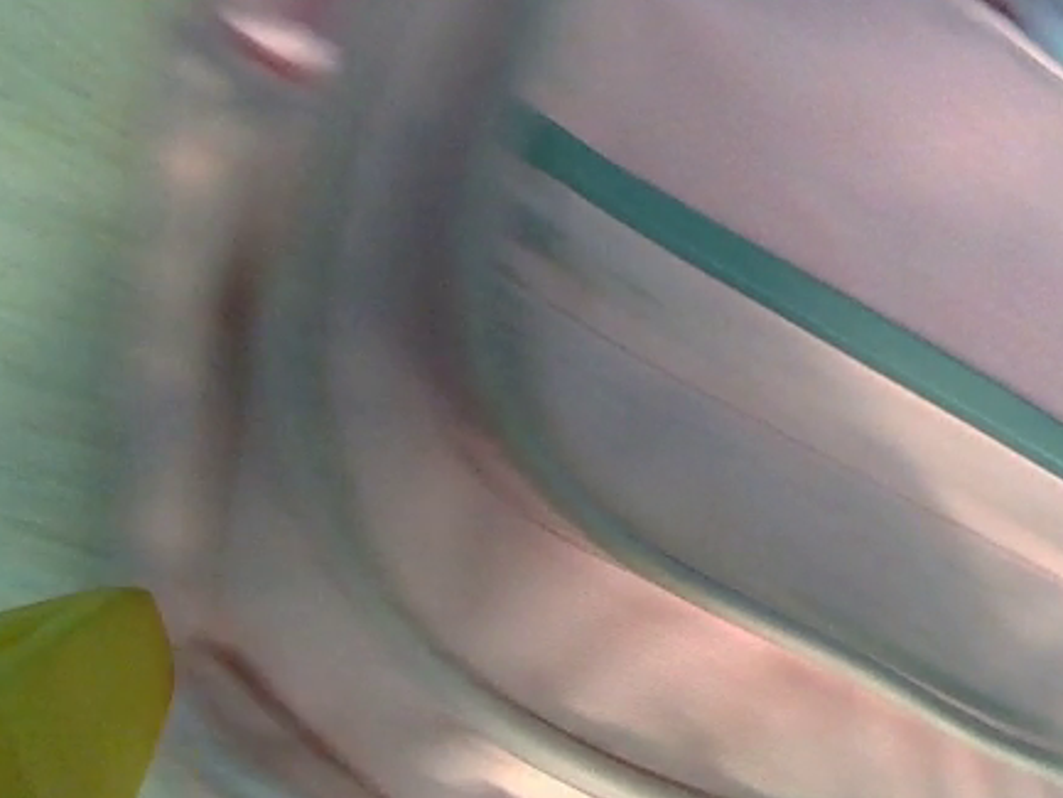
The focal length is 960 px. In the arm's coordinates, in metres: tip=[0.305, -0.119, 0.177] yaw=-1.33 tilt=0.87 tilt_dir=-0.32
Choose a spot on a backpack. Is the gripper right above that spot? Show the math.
Backpack: pixel (602, 470)
Where the gripper would land: (389, 594)
Offset right in the image ≈ 0.028 m
Offset up in the image ≈ 0.021 m
Image right, in the arm's axes = (cos(yaw), sin(yaw)) = (cos(-1.33), sin(-1.33)) = (0.238, -0.971)
Image up, in the arm's axes = (-sin(yaw), cos(yaw)) = (0.971, 0.238)
Move = offset right × image right + offset up × image up = 0.028 × (0.238, -0.971) + 0.021 × (0.971, 0.238) = (0.027, -0.022) m
New position = tip + move = (0.305, -0.119) + (0.027, -0.022) = (0.332, -0.141) m
Distance to move = √(0.027² + (-0.022)²) = 0.035 m
Lined up (within 0.02 m)? 0.035 ≥ 0.02, so no
